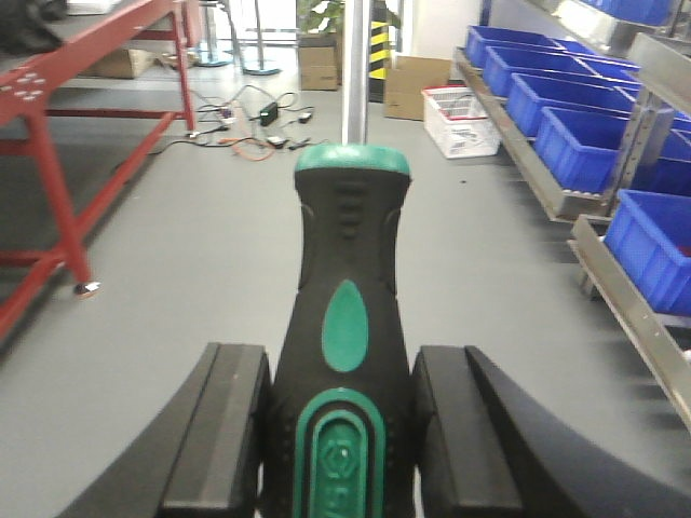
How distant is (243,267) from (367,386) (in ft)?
6.291

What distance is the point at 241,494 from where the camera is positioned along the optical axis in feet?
0.257

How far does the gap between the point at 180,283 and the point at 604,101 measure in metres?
1.893

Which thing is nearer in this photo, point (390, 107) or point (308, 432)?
point (308, 432)

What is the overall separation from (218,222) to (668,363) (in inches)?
64.94

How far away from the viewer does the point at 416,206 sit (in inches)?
93.44

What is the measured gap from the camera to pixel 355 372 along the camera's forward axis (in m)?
0.100

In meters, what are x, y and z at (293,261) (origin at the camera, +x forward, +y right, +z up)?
(2.003, -0.194, -0.078)

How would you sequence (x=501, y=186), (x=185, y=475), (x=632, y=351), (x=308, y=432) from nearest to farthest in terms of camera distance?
(x=185, y=475), (x=308, y=432), (x=632, y=351), (x=501, y=186)

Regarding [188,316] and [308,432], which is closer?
[308,432]

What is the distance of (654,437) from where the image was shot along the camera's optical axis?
4.628 ft

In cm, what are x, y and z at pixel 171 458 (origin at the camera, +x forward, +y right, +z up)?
(7.9, -2.5, -3.2)

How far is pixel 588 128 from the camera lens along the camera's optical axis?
199.7cm

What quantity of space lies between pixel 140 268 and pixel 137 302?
196 mm

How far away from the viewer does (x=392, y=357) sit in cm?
10.3

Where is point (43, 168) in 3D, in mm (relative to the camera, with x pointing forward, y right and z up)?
(1575, -879, 211)

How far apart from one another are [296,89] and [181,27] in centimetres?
105.0

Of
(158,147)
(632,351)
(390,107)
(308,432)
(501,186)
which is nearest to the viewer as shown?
(308,432)

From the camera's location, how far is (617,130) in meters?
1.998

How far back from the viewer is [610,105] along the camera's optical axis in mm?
2292

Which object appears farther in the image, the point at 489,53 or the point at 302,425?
the point at 489,53

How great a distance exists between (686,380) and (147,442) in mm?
1323

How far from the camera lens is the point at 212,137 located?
9.621 ft
